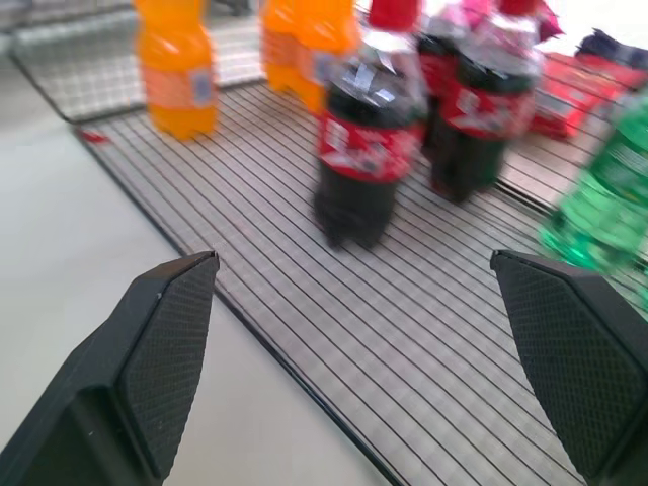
Of the spot at pixel (528, 25) and the spot at pixel (23, 392), which one is farther from the camera? Tell me briefly.
The spot at pixel (528, 25) is farther.

Of the spot at pixel (613, 296) and the cola bottles seen at (367, 141), which one is farther from the camera? Tell me briefly.
The cola bottles seen at (367, 141) is farther.

Of the spot at pixel (509, 452) and the spot at pixel (509, 212), which one is farther from the camera? Tell me briefly.
The spot at pixel (509, 212) is farther.

Of the spot at pixel (414, 208) and the spot at pixel (411, 106), which one is farther from the camera? Tell me briefly.
The spot at pixel (414, 208) is farther.

